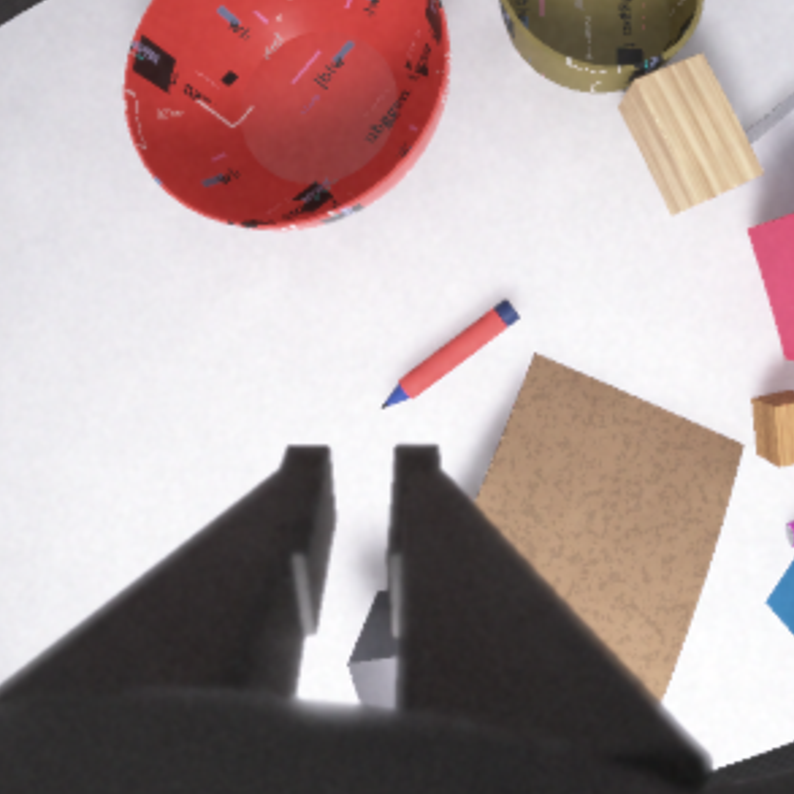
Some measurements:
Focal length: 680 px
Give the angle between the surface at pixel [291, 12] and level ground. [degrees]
49°
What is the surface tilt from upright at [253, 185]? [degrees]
40°
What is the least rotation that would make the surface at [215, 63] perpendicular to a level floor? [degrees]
36°
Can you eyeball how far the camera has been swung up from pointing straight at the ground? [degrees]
11°
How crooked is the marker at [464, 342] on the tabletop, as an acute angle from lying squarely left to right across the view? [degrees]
38°
